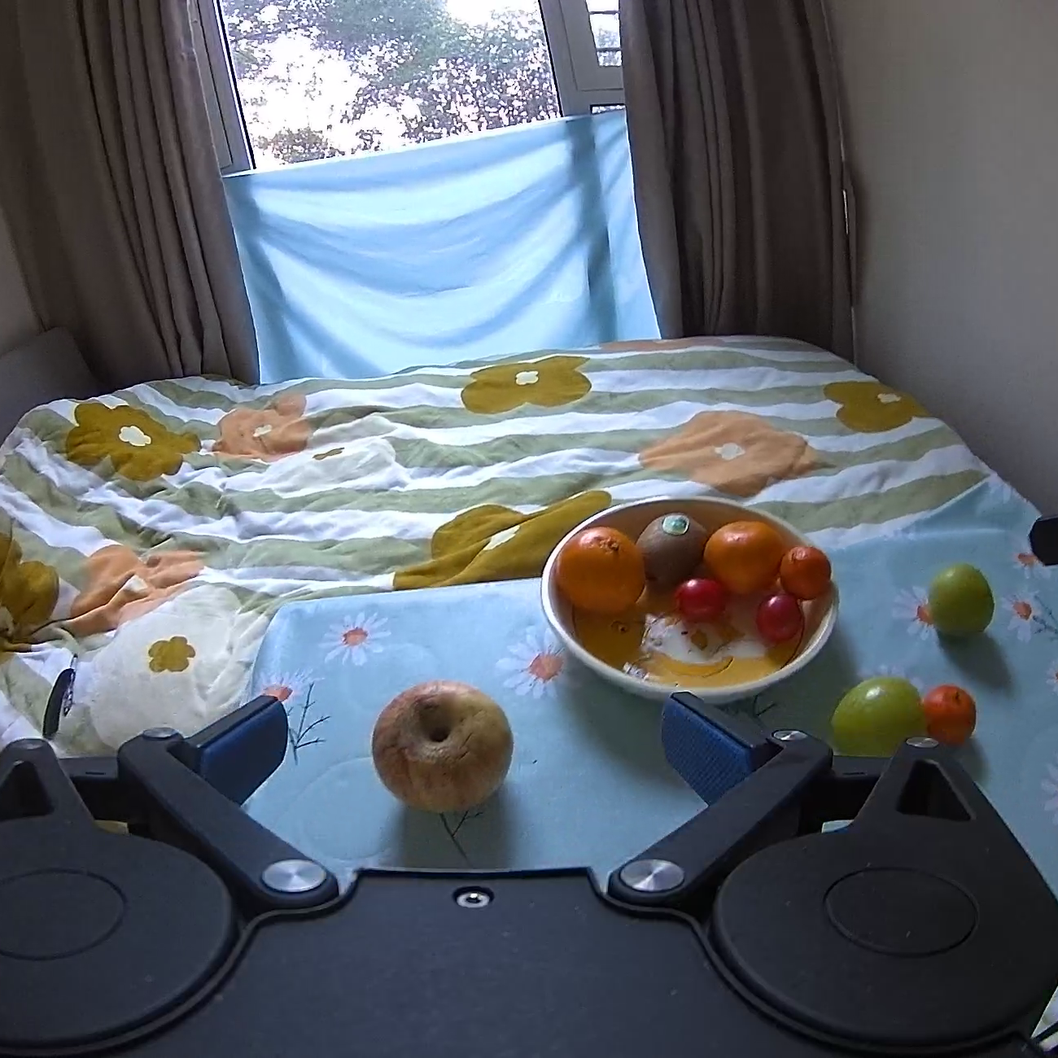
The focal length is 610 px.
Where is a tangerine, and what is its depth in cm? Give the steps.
Location: (602, 563)
Endpoints: (574, 538), (630, 605)
Size in the image = sqrt((630 - 574)^2 + (605 - 538)^2) = 87 px
Actual size ≈ 5.8 cm
Depth = focal length * actual size / size in the image = 610 * 5.8 / 87 = 40.7 cm
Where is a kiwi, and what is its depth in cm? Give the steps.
Location: (675, 541)
Endpoints: (644, 530), (695, 566)
Size in the image = sqrt((695 - 644)^2 + (566 - 530)^2) = 62 px
Actual size ≈ 4.4 cm
Depth = focal length * actual size / size in the image = 610 * 4.4 / 62 = 43.3 cm
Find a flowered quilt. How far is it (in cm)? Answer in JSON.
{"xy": [141, 526], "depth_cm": 100.7}
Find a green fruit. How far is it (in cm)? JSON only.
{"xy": [878, 714], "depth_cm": 25.8}
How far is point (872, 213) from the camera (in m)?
1.031
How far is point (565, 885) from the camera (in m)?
0.062
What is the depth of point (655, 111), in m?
1.086
